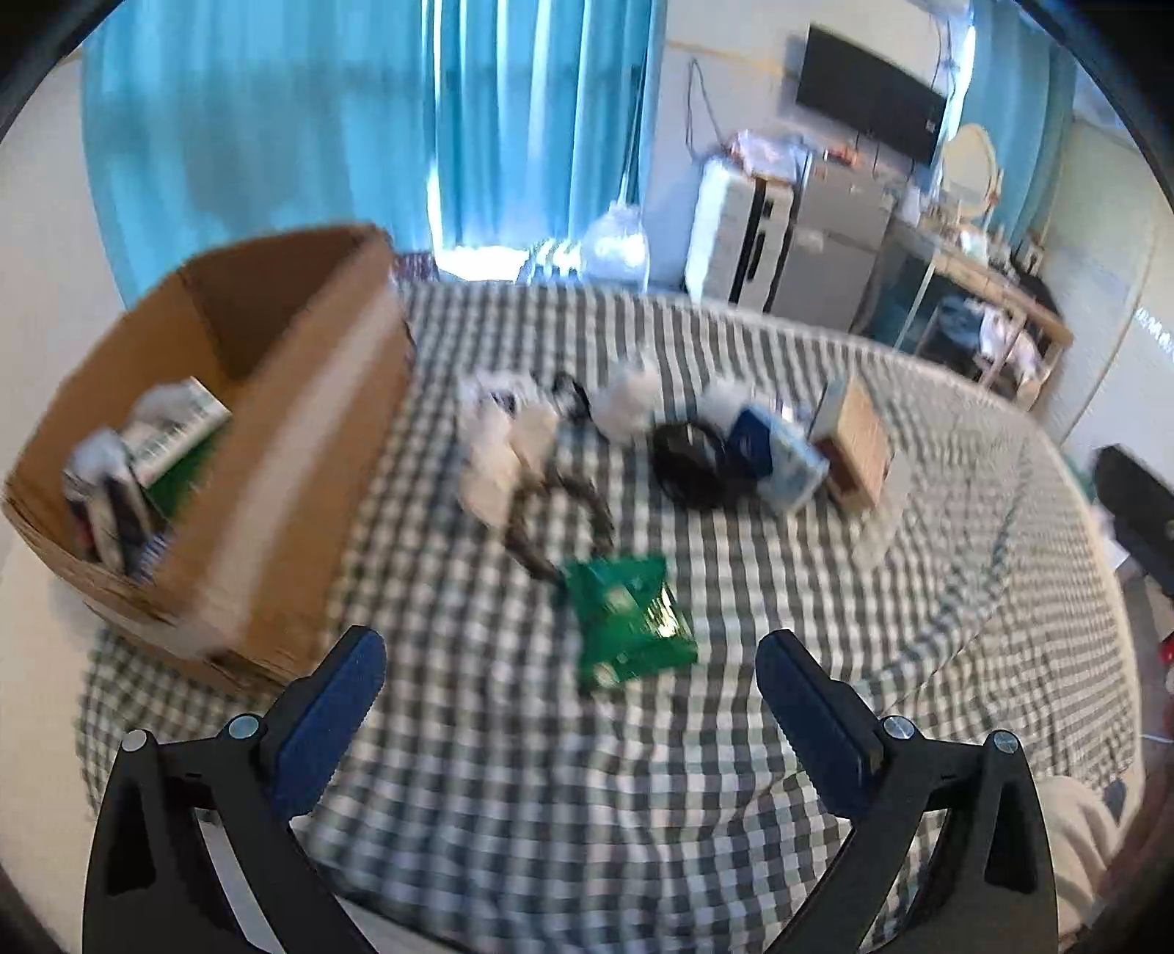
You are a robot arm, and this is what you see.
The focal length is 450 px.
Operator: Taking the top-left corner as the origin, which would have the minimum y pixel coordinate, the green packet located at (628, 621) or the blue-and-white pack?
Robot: the blue-and-white pack
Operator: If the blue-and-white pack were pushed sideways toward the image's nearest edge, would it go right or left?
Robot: right
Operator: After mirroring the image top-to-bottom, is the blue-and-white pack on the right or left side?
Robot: right
